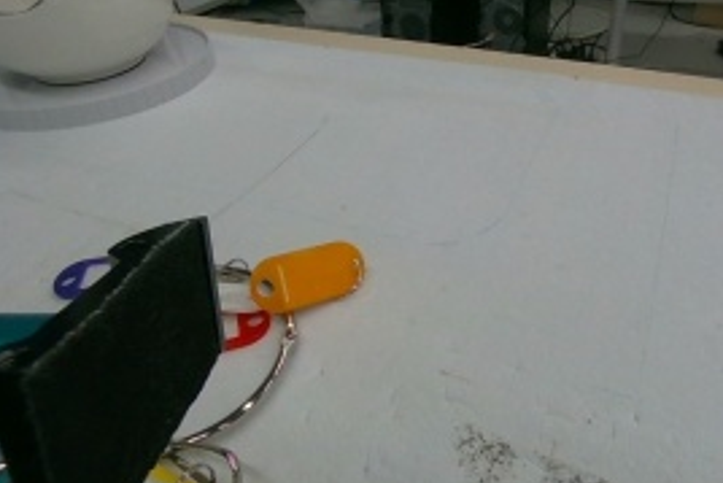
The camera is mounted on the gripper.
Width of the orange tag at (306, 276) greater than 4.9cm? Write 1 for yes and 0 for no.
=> 0
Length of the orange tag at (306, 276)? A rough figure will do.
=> 4cm
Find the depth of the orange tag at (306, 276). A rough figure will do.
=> 23cm
